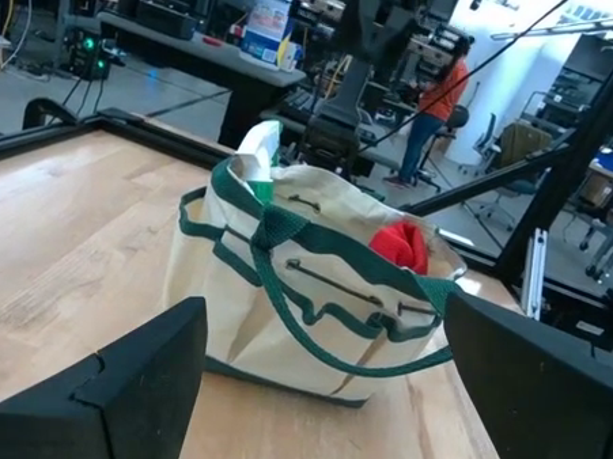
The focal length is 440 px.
What's the camera's distance to pixel (398, 8)?
1. 104.2 inches
2. 57.1 inches
3. 17.1 inches
4. 31.3 inches
3.

Please report the distance between the lens and pixel (46, 151).
1. 6.5 inches
2. 12.0 inches
3. 40.6 inches
4. 22.1 inches
4.

i need the depth for pixel (279, 179)
1. 57.3 inches
2. 28.5 inches
3. 14.1 inches
4. 115.5 inches
3.

is the camera less than 20 inches away from pixel (98, 265)
1. Yes
2. No
1.

